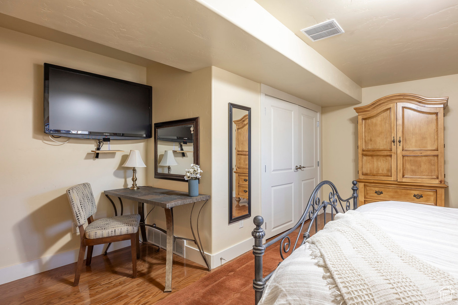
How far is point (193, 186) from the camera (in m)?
2.45
